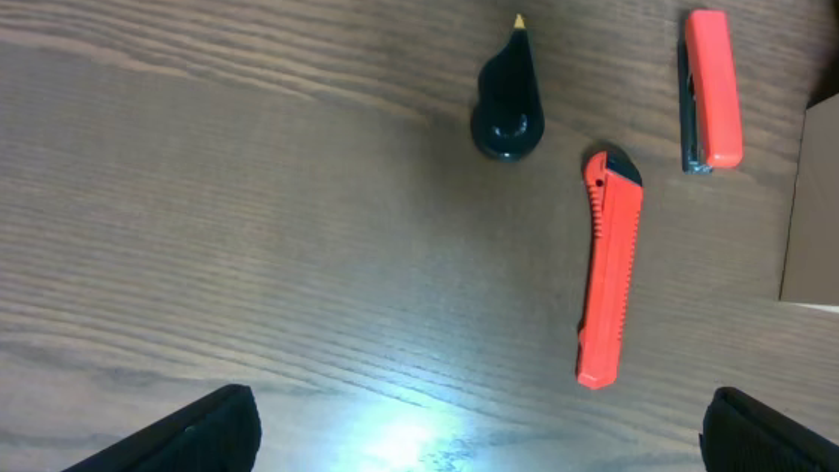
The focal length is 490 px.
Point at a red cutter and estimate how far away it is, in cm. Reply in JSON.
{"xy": [611, 174], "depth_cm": 30.6}
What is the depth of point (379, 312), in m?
0.310
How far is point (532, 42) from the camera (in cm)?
32.8
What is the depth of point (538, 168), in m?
0.321
